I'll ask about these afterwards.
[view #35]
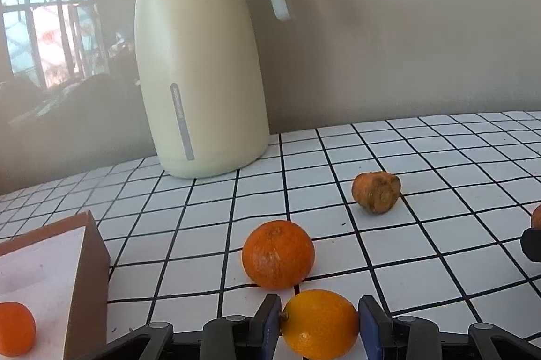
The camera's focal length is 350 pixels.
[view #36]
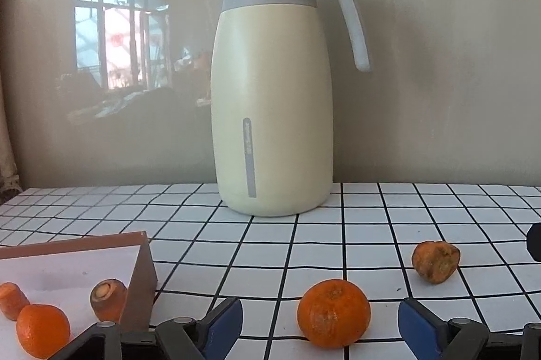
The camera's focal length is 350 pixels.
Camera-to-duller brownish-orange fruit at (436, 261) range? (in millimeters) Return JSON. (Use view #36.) {"result_mm": 241}
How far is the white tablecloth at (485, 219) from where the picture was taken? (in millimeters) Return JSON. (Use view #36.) {"result_mm": 352}
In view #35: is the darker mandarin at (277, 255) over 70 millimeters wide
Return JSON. {"result": false}
